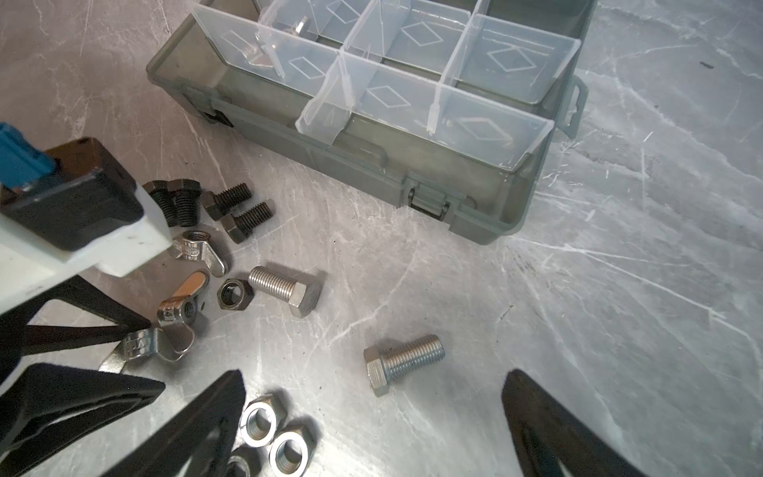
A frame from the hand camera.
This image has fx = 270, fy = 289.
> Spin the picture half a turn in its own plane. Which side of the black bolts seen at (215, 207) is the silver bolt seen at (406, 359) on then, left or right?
Left
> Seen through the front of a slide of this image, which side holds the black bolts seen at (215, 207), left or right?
Left
